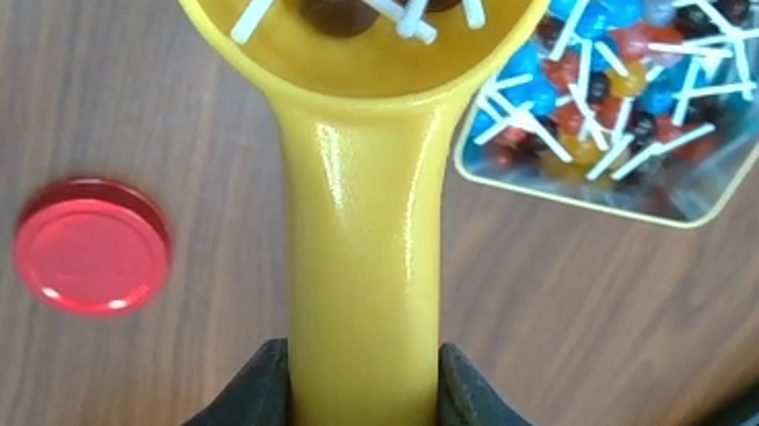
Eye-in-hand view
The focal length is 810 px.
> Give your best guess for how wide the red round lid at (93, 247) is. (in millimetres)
approximately 62 millimetres
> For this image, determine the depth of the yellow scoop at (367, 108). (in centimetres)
approximately 10.5 centimetres
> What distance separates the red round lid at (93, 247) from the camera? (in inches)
approximately 13.0 inches
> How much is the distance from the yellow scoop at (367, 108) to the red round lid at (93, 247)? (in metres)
approximately 0.251 metres
